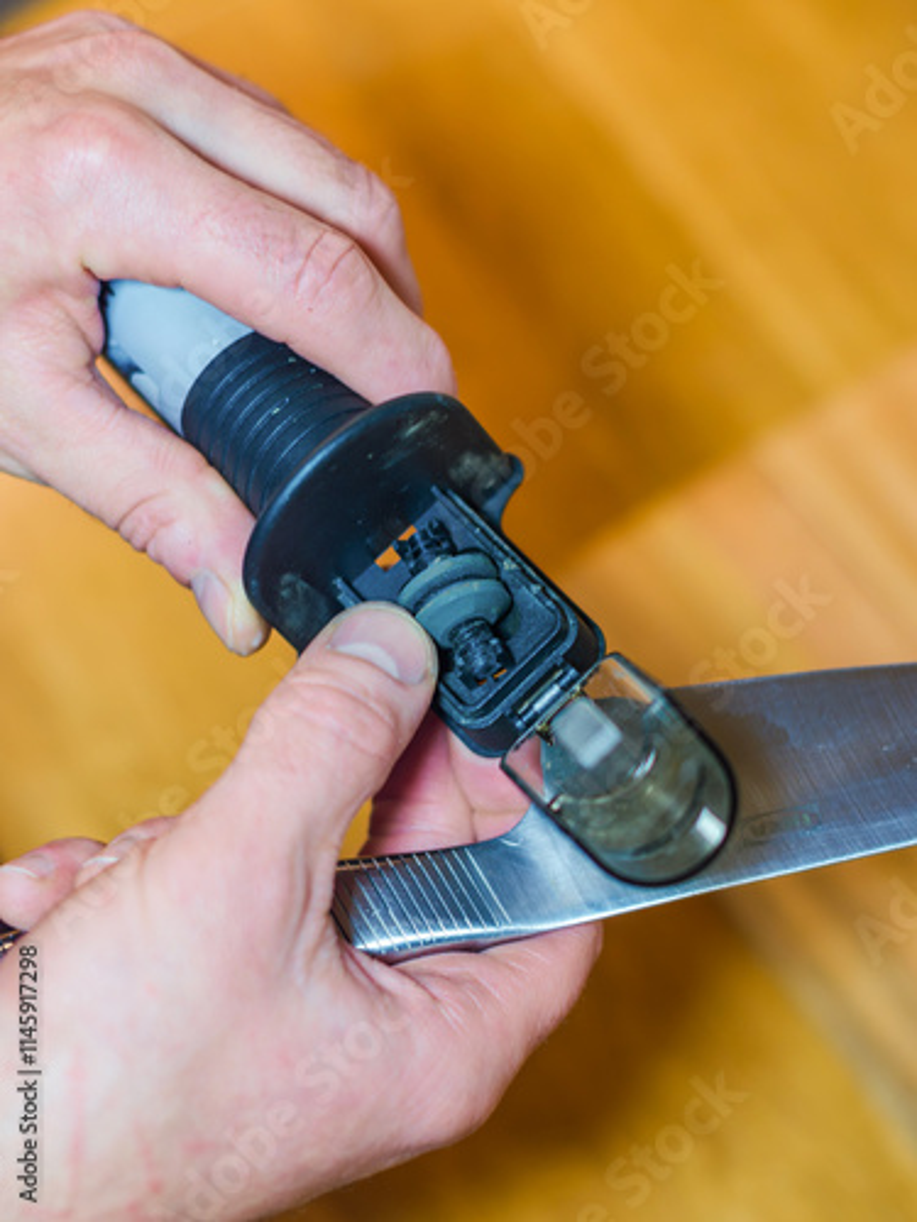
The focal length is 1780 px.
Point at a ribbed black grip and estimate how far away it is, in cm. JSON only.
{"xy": [262, 414], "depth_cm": 29.2}
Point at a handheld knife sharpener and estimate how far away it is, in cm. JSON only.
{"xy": [431, 565], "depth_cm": 27.5}
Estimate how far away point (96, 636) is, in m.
0.402
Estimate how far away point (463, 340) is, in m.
0.407
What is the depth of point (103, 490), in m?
0.317
